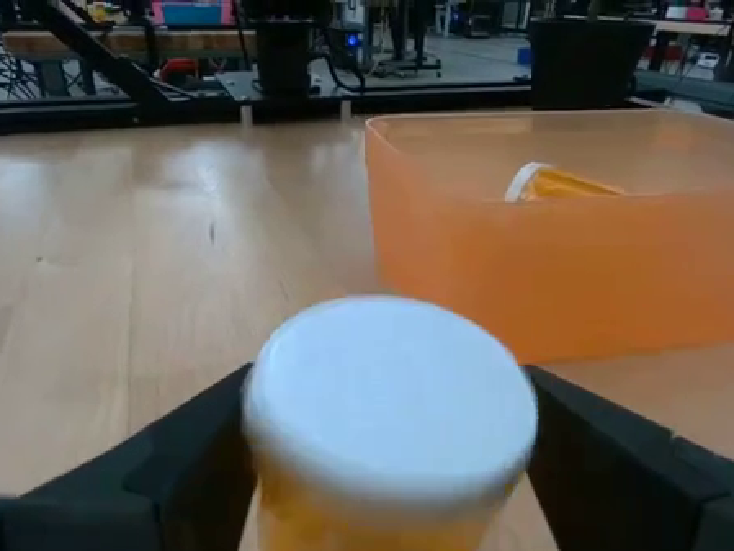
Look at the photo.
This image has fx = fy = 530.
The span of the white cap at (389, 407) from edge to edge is forty-two millimetres.
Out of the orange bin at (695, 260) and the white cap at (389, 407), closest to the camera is the white cap.
